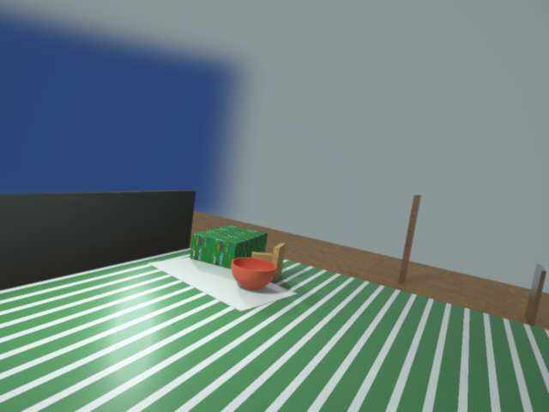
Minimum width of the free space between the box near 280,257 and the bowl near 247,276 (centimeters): 2.9
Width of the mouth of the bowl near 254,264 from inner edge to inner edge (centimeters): 11.6
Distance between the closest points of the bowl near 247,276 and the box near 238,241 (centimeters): 8.2
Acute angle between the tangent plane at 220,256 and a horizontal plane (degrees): 90
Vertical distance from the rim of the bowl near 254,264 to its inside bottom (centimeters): 5.8
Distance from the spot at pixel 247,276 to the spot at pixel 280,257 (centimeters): 17.6
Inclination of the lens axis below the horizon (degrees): 7
